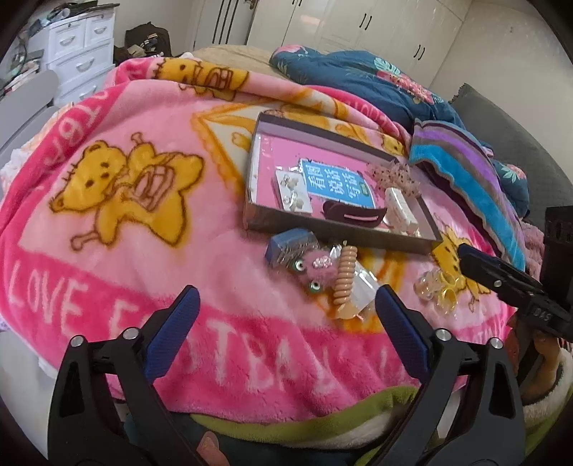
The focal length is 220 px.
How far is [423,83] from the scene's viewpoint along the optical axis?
6.754 ft

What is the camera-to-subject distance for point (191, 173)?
10.24 inches

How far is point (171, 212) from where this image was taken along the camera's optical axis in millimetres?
212

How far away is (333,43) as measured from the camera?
184.0 centimetres

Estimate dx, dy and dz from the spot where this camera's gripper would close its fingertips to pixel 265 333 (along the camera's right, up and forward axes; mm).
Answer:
(-17, -50, 34)

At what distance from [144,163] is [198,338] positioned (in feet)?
0.777

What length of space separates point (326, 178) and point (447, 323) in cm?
29.0

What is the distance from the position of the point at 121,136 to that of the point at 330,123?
452 millimetres

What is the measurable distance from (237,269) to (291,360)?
0.313 ft

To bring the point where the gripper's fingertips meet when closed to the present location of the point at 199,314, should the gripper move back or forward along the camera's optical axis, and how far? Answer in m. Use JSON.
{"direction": "forward", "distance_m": 0.021}

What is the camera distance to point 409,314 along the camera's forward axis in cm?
8.1

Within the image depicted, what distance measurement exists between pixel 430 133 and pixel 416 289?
0.394 meters

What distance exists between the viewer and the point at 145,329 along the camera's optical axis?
0.067 m

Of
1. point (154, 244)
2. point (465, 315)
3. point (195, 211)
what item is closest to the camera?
point (154, 244)

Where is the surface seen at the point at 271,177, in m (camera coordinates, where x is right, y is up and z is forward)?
(-0.020, 0.071, 0.297)

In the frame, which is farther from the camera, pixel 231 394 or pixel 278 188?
pixel 278 188

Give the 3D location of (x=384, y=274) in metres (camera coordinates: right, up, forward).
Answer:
(0.123, -0.057, 0.255)

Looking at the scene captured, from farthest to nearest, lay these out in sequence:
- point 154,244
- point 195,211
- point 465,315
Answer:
point 465,315
point 195,211
point 154,244

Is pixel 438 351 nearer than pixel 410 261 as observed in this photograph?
Yes

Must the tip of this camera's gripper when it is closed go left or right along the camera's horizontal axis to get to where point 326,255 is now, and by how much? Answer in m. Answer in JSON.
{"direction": "right", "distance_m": 0.038}

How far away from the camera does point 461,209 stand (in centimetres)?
43.5

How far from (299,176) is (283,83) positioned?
0.974ft

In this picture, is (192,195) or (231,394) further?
(192,195)

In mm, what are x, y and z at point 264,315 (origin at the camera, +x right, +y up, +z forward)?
(-18, -73, 175)

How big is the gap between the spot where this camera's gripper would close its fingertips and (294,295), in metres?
0.079

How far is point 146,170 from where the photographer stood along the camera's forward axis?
0.790 ft

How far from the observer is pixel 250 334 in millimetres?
163
